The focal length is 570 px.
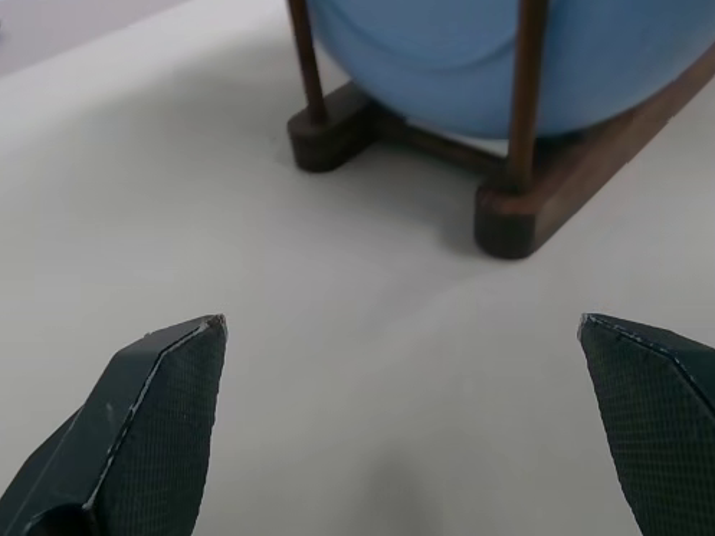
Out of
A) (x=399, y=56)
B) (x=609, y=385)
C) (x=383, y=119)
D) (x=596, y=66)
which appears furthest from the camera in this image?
(x=383, y=119)

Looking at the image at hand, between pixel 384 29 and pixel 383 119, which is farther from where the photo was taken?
pixel 383 119

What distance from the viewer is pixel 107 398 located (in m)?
0.07

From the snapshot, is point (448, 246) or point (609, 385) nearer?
point (609, 385)

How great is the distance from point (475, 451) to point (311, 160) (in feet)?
0.48

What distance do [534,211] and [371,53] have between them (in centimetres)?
8.0

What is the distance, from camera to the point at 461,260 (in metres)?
0.19

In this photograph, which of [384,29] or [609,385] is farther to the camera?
[384,29]

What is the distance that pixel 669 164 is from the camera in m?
0.22

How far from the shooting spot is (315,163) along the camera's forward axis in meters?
0.24

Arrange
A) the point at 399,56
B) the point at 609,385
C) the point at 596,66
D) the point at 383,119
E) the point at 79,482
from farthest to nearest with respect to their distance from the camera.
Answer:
the point at 383,119
the point at 399,56
the point at 596,66
the point at 609,385
the point at 79,482

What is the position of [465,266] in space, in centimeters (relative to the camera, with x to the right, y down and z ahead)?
(3.6, 0.0, 19.2)

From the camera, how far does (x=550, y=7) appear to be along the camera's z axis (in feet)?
0.49

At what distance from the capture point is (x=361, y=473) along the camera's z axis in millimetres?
133

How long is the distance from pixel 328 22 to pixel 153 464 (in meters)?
0.18

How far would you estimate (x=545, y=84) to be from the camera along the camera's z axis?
166 millimetres

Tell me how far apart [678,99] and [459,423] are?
18.6cm

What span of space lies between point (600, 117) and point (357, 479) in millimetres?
136

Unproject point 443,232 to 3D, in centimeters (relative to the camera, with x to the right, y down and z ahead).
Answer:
(3.1, -1.3, 20.6)

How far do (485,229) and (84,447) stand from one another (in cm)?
15.2

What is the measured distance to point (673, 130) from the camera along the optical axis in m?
0.24

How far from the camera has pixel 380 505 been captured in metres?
0.13

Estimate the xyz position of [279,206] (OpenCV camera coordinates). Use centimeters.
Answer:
(-3.1, -2.5, 23.0)
